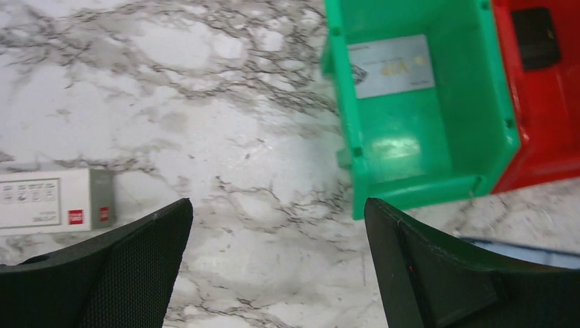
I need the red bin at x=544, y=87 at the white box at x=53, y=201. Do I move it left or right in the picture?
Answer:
Left
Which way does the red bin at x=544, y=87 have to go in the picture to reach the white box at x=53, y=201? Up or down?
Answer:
Down
